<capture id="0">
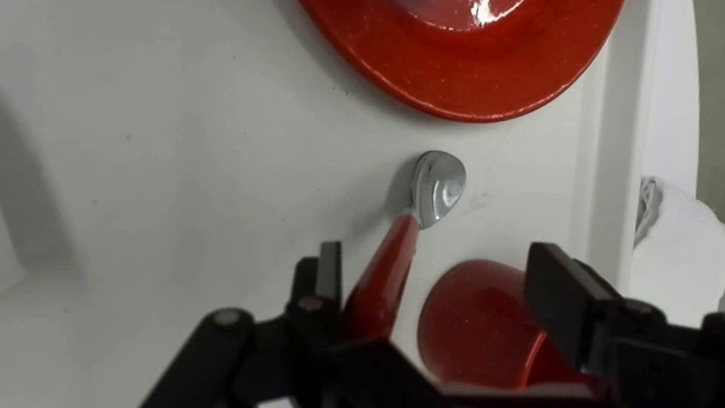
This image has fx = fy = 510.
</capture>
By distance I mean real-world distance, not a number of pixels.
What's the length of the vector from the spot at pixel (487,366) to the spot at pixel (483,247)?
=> 3.4 in.
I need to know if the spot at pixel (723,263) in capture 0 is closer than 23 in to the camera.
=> Yes.
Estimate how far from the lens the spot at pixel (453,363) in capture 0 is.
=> 10.5 in.
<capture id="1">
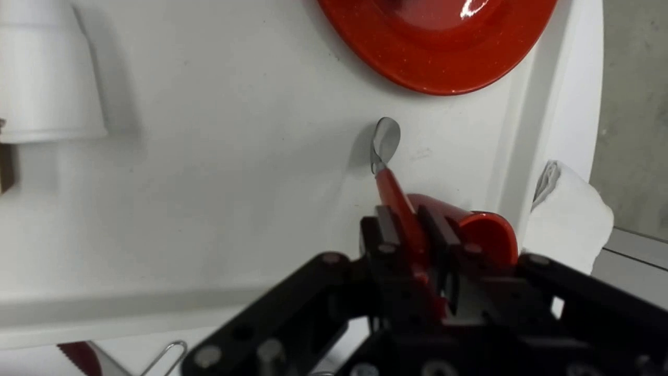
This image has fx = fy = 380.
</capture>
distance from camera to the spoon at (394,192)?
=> 7.3 in.
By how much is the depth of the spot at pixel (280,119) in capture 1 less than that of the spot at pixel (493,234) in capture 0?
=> 2.2 in.
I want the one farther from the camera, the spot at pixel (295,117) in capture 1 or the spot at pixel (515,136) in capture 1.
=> The spot at pixel (515,136) in capture 1.
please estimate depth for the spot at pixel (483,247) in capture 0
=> 12.4 in.
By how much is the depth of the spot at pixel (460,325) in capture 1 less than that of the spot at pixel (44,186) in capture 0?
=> 3.7 in.
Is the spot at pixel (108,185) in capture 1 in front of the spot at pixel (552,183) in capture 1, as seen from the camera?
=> Yes.
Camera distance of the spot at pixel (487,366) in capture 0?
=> 9.7 in.
